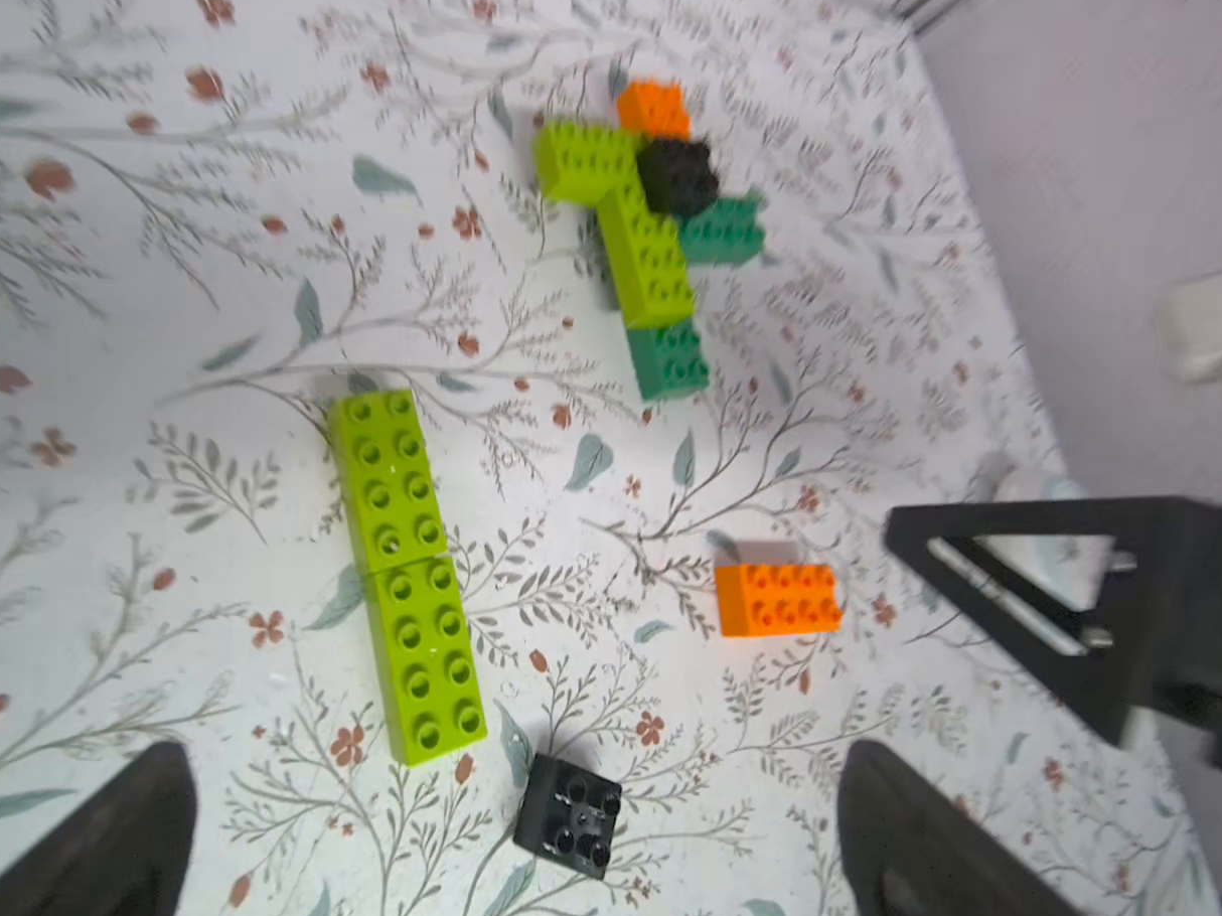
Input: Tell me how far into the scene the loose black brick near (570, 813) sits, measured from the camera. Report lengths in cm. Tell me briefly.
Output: The distance between the lens and the loose black brick near (570, 813) is 26.1 centimeters.
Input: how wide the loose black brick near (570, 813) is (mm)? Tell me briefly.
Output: Measured across, the loose black brick near (570, 813) comes to 39 millimeters.
